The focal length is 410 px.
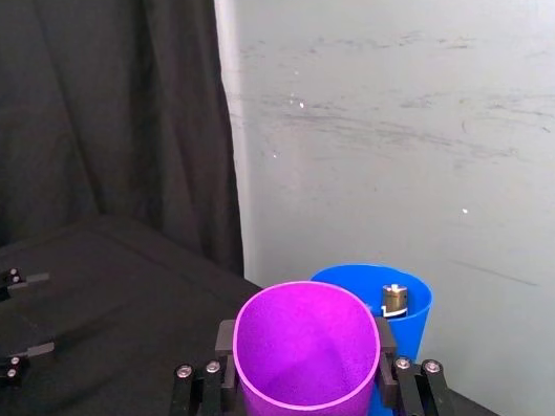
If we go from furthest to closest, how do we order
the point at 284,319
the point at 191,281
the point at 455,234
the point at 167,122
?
the point at 167,122
the point at 455,234
the point at 191,281
the point at 284,319

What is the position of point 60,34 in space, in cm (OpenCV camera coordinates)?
(-37.2, -29.9, 69.3)

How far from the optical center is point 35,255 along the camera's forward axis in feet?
2.25

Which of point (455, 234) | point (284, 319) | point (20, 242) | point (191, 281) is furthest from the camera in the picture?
point (20, 242)

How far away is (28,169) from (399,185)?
25.69 inches

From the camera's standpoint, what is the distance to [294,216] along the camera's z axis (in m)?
0.91

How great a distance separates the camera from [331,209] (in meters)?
0.82

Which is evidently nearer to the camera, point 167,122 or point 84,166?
point 84,166

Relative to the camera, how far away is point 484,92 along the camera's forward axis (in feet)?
1.81

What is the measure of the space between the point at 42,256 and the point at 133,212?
0.743 ft

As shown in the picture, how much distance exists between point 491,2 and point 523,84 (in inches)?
4.32

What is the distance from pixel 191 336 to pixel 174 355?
0.03 meters

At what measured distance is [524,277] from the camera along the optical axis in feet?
1.96

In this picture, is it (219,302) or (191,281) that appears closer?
(219,302)

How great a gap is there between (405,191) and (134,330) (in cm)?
46.5

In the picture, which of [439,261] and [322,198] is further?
[322,198]

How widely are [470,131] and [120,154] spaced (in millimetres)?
636

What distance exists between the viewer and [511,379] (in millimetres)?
666

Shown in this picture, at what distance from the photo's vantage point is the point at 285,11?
2.425 feet

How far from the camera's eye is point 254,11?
79.2 cm

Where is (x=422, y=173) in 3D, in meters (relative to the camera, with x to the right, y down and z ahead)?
(0.230, -0.055, 0.656)

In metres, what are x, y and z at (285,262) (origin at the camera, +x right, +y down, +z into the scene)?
(0.020, 0.129, 0.984)

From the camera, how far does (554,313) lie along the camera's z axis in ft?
1.92
